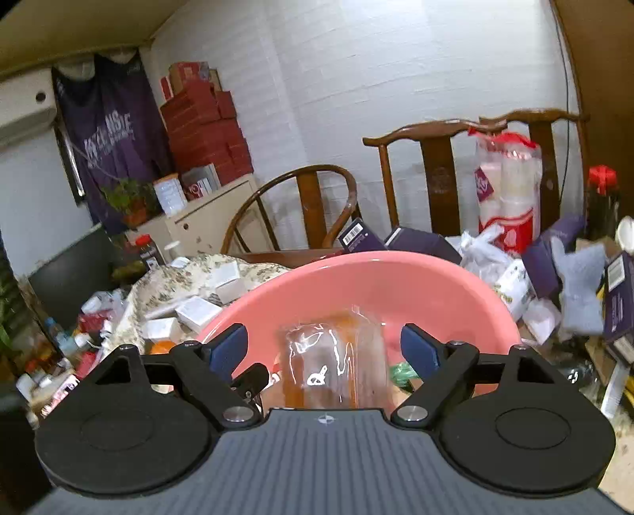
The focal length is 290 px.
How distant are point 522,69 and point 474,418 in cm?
144.8

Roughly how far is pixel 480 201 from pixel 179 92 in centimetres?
141.2

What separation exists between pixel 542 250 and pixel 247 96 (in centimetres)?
160.2

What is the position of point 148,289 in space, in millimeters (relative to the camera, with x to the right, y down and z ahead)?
(-418, 77, 606)

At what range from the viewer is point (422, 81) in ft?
3.50

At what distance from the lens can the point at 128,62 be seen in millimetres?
1256

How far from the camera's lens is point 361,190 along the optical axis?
144.0cm

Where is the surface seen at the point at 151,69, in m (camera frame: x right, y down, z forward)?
(-1.158, -1.243, 1.422)

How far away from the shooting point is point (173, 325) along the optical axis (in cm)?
51.4

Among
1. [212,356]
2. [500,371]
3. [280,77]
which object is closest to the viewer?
[500,371]

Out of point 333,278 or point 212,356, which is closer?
point 212,356

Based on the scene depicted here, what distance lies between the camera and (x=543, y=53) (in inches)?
31.60

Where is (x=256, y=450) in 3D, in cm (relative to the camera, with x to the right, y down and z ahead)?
(-1.3, 3.6, 4.5)

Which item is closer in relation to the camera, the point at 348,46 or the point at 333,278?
the point at 333,278

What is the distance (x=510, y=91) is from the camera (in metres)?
0.96

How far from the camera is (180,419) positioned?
50 mm

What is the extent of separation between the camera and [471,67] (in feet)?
3.17

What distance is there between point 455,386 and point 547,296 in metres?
0.29

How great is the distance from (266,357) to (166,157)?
4.915 ft

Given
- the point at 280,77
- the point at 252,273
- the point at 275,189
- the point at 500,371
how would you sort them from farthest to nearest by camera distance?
1. the point at 275,189
2. the point at 280,77
3. the point at 252,273
4. the point at 500,371

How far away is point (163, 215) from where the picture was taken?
3.928 ft

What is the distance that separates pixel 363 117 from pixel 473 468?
1405mm

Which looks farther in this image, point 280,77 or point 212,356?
point 280,77
